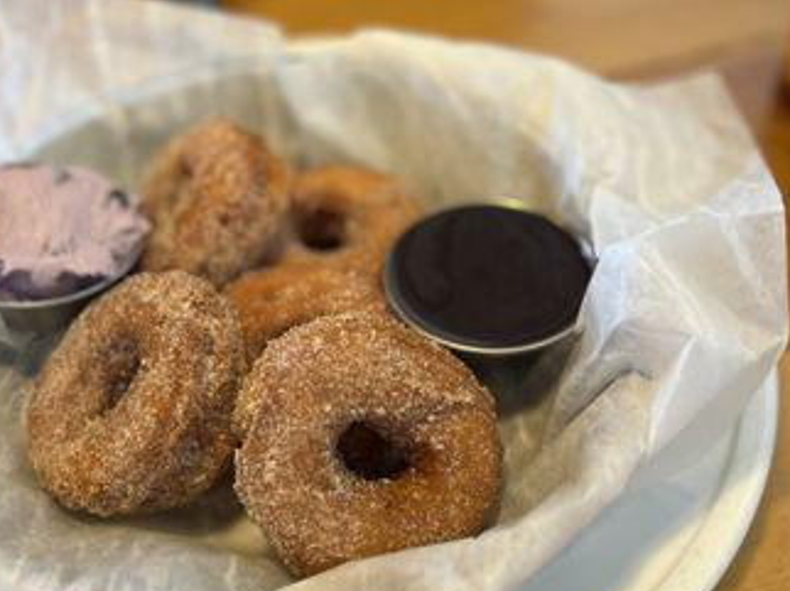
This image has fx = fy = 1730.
1. In this picture, how far from the camera is the chocolate dipping sauce? A rough figure will do.
52 cm
2. Give me the range from the camera to the small metal cup at pixel (501, 361). A rough figure will do.
50 cm
3. Give me the depth of the spot at pixel (302, 393). A rough figure will do.
46 cm
4. Is the spot at pixel (141, 20) further back in the scene than the spot at pixel (641, 518)? (yes/no)
yes
5. Can you tell if the mini donut at pixel (364, 442) is more than 100 cm away from the camera? (yes/no)
no
